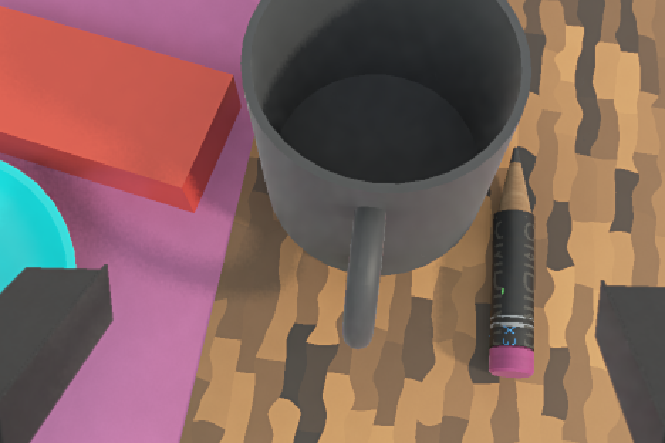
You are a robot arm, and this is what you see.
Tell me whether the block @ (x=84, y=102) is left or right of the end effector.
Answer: From what I can see, left.
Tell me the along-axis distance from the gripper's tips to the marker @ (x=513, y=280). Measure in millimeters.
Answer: 149 millimeters.
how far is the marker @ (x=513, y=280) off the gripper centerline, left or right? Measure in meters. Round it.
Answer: 0.05 meters to the right, more or less.
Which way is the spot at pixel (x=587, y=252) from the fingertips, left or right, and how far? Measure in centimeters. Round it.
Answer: For the spot at pixel (x=587, y=252): 8 centimeters to the right.
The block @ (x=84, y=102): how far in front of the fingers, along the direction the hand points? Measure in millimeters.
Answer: 173 millimeters along the approach axis.
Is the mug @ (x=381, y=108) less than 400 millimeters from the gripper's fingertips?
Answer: Yes.
